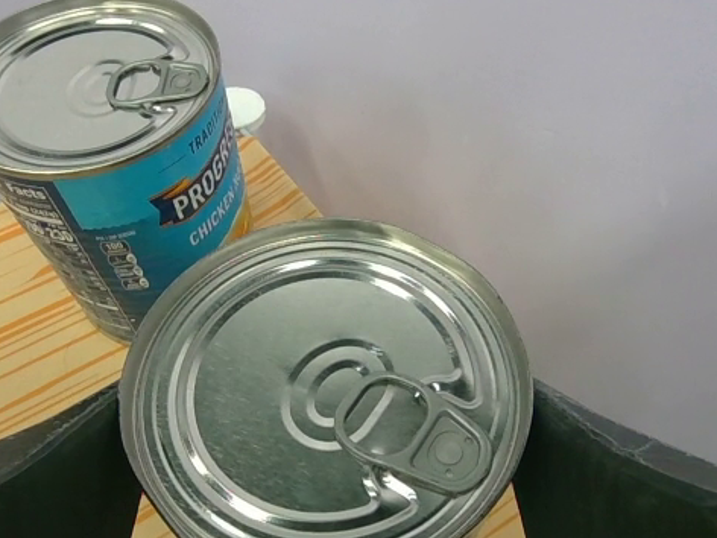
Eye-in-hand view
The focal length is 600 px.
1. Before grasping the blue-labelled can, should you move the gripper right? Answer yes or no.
no
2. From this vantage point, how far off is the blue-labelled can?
~17.3 centimetres
